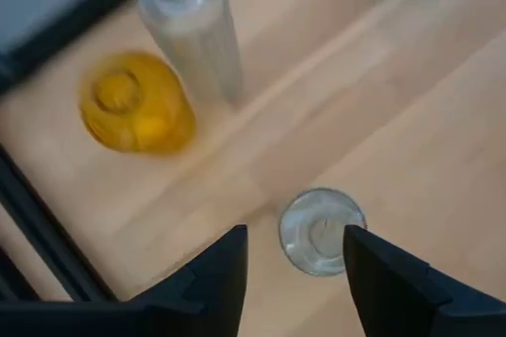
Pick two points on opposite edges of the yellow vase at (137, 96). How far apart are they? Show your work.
True span ~ 6.4 cm
Endpoints: (134, 151), (141, 53)
Span in the image = sqrt((141 - 134)**2 + (151 - 53)**2) = 98 px
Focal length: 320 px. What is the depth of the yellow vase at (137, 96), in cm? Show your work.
Depth = focal length * true span / span in the image = 320 * 6.4 / 98 = 20.9 cm
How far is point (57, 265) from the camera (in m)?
0.272
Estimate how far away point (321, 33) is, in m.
0.303
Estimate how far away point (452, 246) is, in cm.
29.5
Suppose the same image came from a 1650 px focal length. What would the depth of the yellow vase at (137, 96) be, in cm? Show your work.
Depth = focal length * true span / span in the image = 1650 * 6.4 / 98 = 107.8 cm
